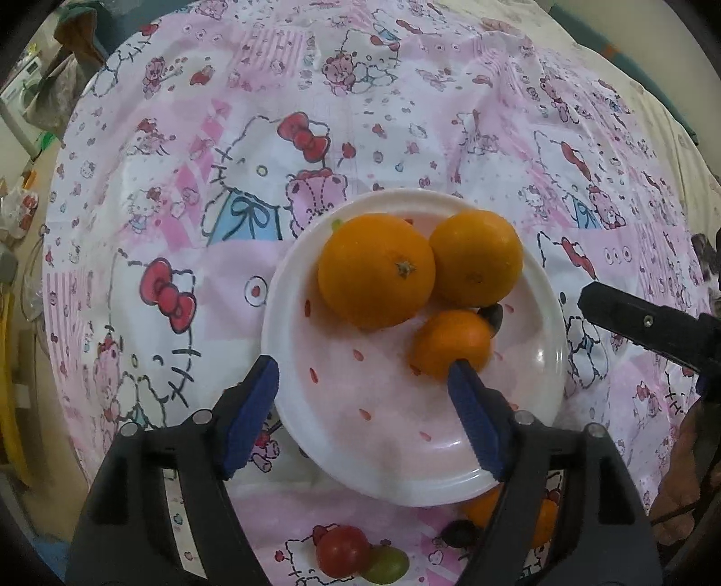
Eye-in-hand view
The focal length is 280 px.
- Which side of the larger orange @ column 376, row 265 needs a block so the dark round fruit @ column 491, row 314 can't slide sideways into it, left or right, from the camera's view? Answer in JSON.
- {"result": "right"}
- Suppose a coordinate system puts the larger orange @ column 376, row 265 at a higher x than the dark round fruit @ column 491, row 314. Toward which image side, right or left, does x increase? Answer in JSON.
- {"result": "left"}
